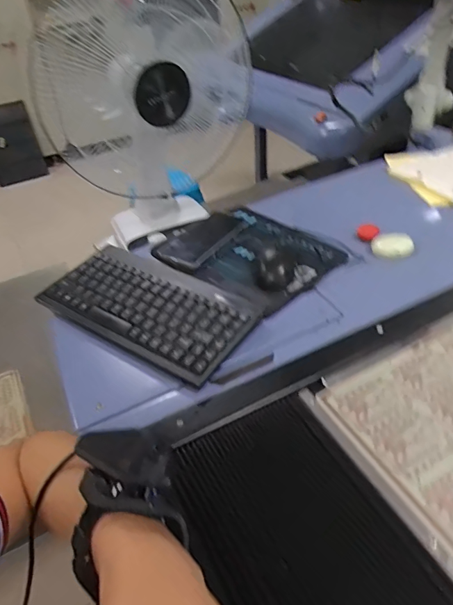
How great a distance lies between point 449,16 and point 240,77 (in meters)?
0.448

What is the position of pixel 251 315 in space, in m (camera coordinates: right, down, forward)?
(0.032, 0.017, 0.577)

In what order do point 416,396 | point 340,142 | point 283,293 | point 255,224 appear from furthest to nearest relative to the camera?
point 340,142, point 255,224, point 283,293, point 416,396

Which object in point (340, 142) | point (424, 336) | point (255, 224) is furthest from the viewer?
point (340, 142)

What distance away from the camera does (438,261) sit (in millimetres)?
693

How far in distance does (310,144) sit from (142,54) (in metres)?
1.089

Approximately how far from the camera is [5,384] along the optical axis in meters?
0.912

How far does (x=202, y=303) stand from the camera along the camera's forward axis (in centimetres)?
58.6

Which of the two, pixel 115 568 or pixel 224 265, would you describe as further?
pixel 224 265

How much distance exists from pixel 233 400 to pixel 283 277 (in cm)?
21.8

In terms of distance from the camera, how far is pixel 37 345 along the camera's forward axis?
102.4 cm

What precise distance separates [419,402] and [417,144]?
0.728 meters

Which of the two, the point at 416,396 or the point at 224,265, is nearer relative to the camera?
the point at 416,396

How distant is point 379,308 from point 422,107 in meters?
0.627

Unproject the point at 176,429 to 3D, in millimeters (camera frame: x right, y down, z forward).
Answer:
(-53, 135, 478)

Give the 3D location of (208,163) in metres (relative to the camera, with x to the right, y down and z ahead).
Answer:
(-0.047, -0.369, 1.195)

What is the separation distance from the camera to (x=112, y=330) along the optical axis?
1.858ft

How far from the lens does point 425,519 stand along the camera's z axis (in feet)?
1.287

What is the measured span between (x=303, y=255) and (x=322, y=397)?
244 millimetres

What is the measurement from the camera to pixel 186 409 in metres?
0.494

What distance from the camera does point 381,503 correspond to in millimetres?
402

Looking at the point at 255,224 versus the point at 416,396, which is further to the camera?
the point at 255,224

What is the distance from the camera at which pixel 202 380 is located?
508 mm
